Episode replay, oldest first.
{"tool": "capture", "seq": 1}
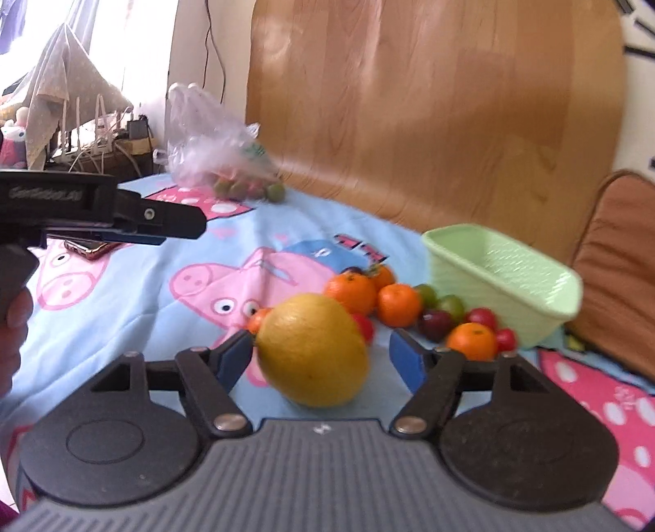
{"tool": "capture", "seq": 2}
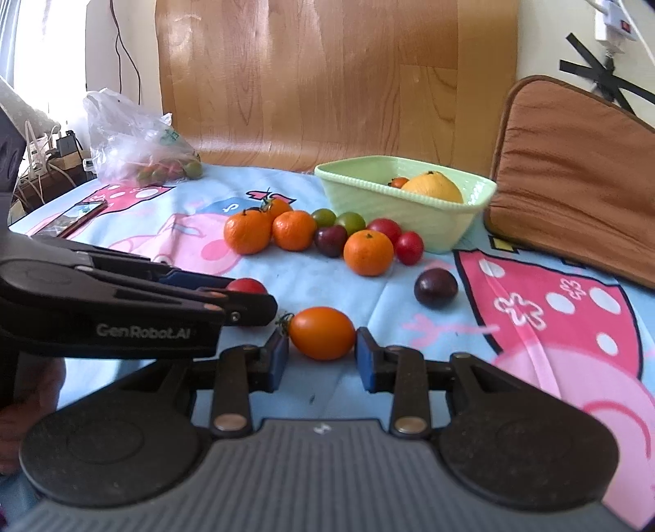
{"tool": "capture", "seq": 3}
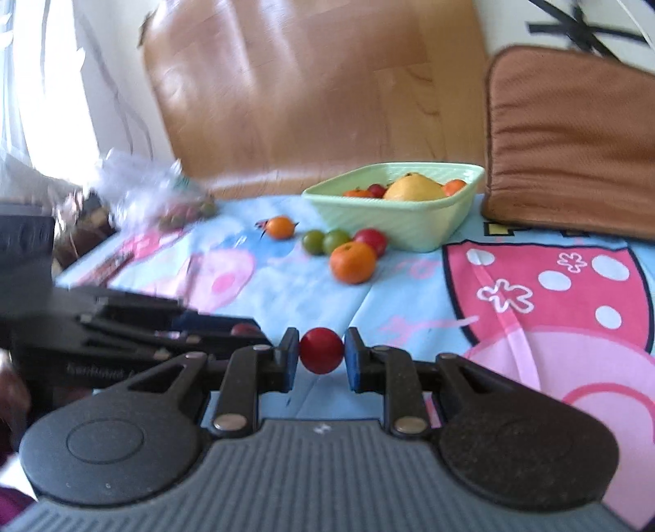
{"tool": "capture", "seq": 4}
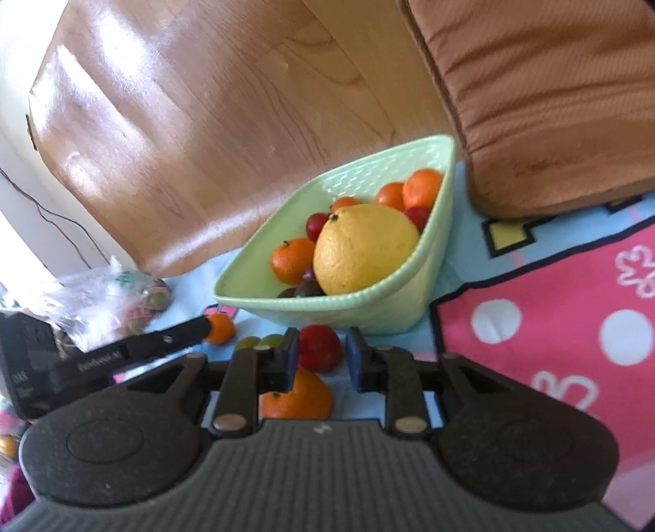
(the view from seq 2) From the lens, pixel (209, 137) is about 63.5 cm away.
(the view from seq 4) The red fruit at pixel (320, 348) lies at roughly 15.1 cm from the camera.
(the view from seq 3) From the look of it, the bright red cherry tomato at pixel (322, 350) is 13.5 cm from the camera.
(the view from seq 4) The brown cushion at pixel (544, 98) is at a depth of 21.3 cm.
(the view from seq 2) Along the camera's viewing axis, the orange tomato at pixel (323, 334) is 13.4 cm out.
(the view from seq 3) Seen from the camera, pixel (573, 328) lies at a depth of 14.4 cm.
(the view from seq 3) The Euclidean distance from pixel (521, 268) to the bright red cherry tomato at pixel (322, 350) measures 18.7 cm.
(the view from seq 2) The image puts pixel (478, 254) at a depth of 26.3 cm.
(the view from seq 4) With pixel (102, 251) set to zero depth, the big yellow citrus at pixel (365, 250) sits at -55.8 cm.
